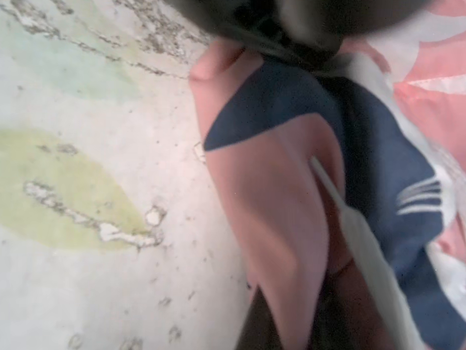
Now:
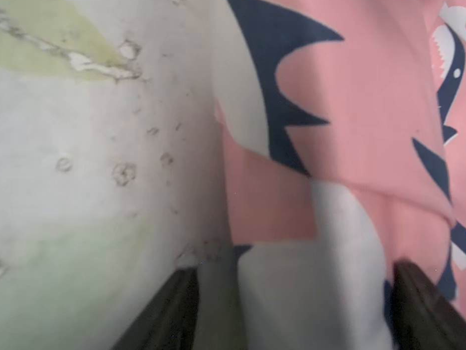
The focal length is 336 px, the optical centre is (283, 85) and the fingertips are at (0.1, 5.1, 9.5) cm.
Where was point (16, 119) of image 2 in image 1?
[42, 295]
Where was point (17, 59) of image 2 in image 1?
[54, 233]
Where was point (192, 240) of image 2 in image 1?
out of view
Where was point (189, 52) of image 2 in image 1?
[212, 213]
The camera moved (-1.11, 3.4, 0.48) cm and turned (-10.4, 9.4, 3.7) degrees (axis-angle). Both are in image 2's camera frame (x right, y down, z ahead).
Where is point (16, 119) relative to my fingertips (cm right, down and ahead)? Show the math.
Same point in image 1: (42, 295)
Lens distortion: small, but non-square pixels can throw off triangulation
Depth by eye ≈ 8.4 cm
Right of the camera = (x − centre x) × depth / focal length = (16 − 283) × 8.4 / 336 = -6.7 cm
Down from the camera = (y − centre y) × depth / focal length = (119 − 85) × 8.4 / 336 = 0.9 cm
From the fingertips = (right, down, depth) − fingertips = (-6.7, 0.9, 8.4) − (0.1, 5.1, 9.5) = (-6.8, -4.2, -1.1) cm
Between the fingers? no
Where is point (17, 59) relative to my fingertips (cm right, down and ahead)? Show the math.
Same point in image 1: (54, 233)
Lens distortion: small, but non-square pixels can throw off triangulation
Depth by eye ≈ 8.7 cm
Right of the camera = (x − centre x) × depth / focal length = (17 − 283) × 8.7 / 336 = -6.9 cm
Down from the camera = (y − centre y) × depth / focal length = (59 − 85) × 8.7 / 336 = -0.7 cm
From the fingertips = (right, down, depth) − fingertips = (-6.9, -0.7, 8.7) − (0.1, 5.1, 9.5) = (-7.0, -5.8, -0.8) cm
Between the fingers? no
